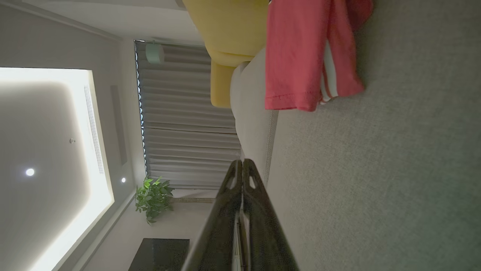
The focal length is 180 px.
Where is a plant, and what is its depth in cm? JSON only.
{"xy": [154, 193], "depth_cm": 335.5}
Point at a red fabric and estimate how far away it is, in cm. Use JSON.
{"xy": [308, 23], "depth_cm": 15.5}
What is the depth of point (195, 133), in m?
3.842
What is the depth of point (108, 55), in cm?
292.4
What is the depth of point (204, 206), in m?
3.731
